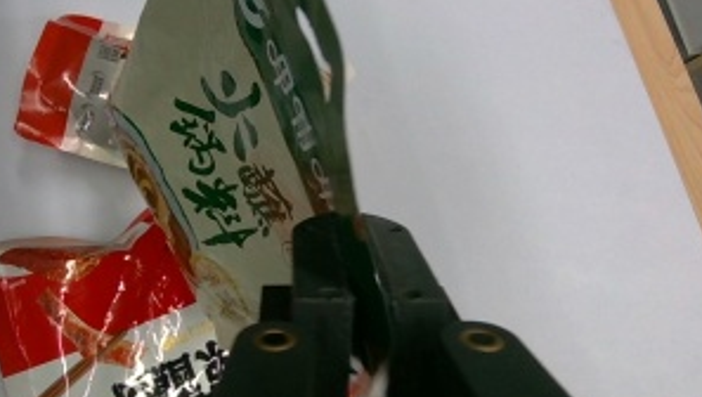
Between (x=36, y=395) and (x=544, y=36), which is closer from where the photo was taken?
(x=36, y=395)

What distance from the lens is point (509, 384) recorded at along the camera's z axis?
6.2 centimetres

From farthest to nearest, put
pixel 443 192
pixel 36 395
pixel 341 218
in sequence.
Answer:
pixel 443 192 > pixel 36 395 > pixel 341 218

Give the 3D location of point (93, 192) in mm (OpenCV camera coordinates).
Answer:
(-130, -3, 247)

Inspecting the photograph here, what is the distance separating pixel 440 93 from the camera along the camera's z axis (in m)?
0.35

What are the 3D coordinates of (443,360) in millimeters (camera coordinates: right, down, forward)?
(12, 21, 68)

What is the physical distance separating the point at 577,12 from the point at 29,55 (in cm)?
38.7

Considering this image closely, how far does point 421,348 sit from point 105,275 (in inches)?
7.24

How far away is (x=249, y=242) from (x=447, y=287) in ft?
0.63

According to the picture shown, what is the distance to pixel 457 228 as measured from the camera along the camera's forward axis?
321 millimetres

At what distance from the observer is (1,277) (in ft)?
0.67

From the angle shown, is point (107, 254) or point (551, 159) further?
point (551, 159)

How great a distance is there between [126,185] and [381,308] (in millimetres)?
216

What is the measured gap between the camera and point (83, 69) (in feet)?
0.78

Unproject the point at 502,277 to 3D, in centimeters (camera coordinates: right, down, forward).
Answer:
(9.2, 4.9, 32.2)

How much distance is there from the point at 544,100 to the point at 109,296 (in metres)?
0.31

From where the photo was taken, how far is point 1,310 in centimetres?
20.3

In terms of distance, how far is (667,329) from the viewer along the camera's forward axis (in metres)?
0.36

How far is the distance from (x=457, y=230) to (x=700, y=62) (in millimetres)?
1380

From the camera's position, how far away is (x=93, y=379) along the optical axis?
0.686 feet

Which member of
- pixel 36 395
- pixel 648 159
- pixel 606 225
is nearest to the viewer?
pixel 36 395

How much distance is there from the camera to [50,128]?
0.23 metres

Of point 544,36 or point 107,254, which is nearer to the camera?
point 107,254
